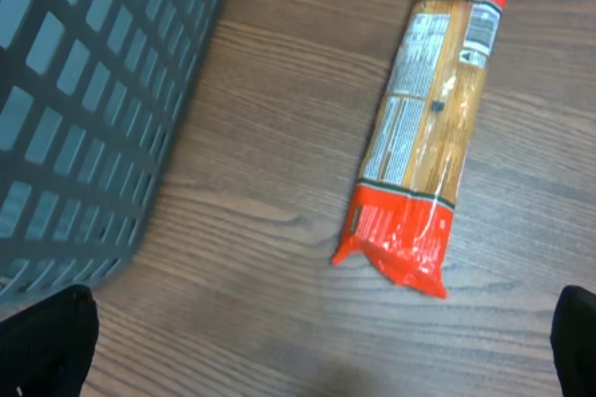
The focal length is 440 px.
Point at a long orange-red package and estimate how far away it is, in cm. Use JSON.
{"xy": [397, 227], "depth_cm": 32.5}
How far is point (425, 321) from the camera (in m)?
0.339
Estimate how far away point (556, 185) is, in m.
0.363
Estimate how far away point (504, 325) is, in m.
0.335
